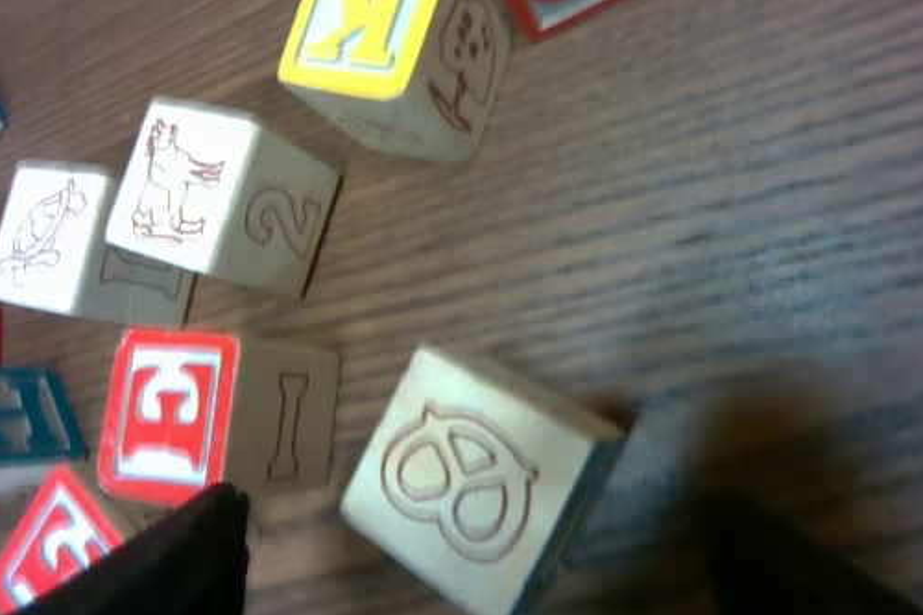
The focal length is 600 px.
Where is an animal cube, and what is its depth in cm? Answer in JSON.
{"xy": [397, 48], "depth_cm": 10.2}
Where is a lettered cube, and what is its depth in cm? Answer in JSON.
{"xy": [58, 272], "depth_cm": 12.4}
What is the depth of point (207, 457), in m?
0.10
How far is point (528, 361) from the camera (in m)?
0.12
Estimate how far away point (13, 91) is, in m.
0.19
